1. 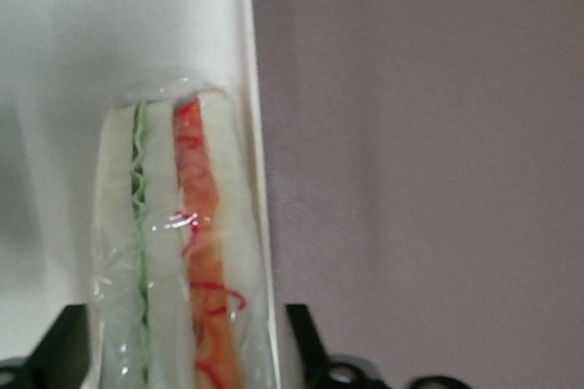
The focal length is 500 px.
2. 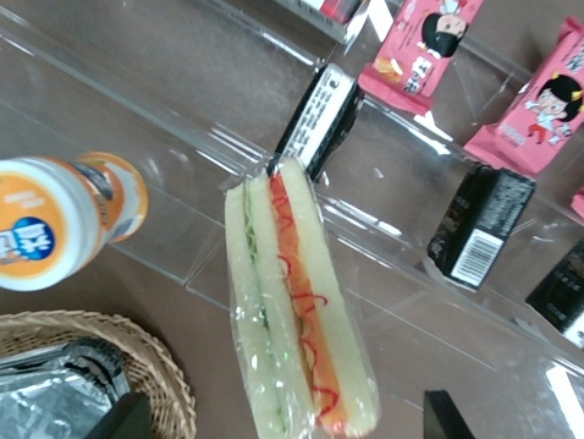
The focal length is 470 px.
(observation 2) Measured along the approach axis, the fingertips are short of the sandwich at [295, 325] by 52 millimetres.
